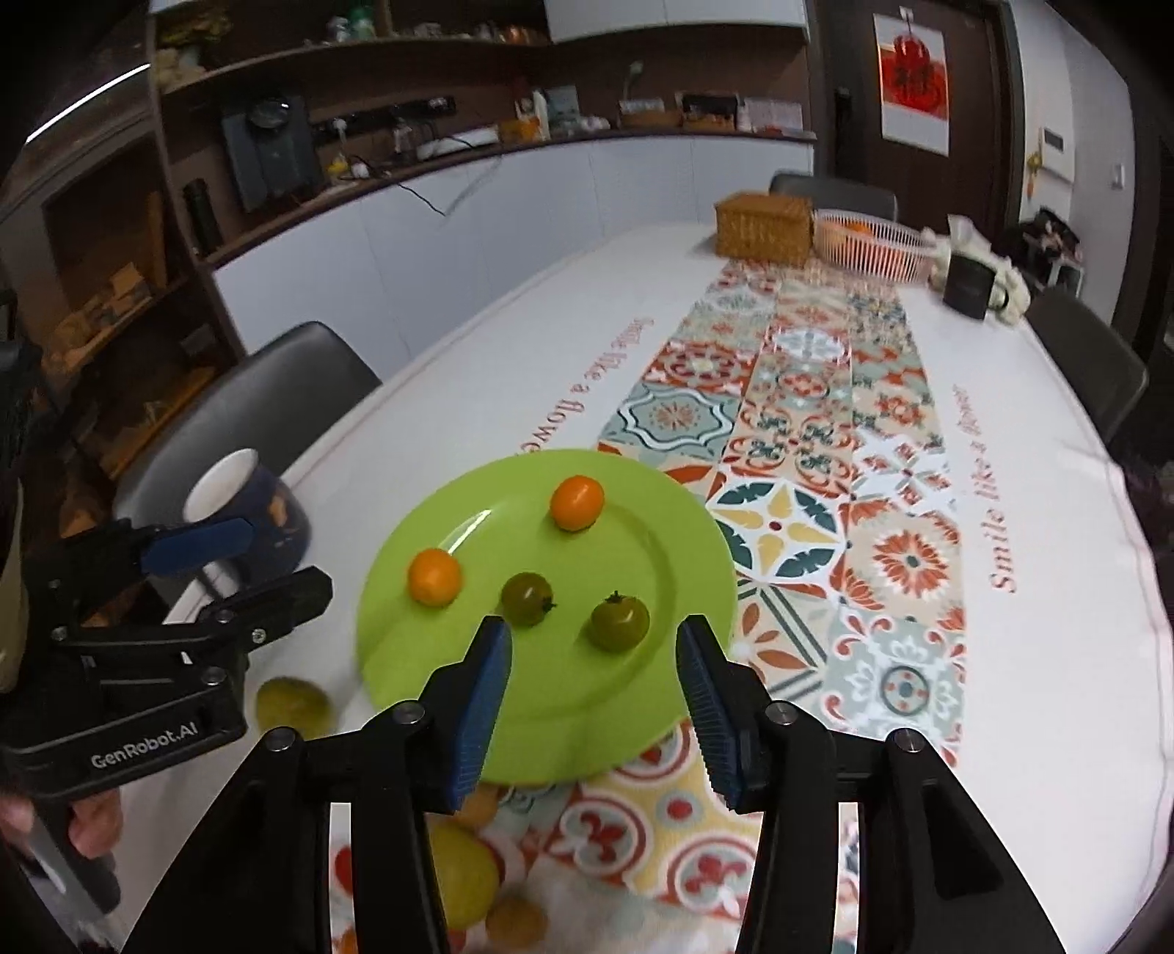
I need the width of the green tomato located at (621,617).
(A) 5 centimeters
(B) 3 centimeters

B

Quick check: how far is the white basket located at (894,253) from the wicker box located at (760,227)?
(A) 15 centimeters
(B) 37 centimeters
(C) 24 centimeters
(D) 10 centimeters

C

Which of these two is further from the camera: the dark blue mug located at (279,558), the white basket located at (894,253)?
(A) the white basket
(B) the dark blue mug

A

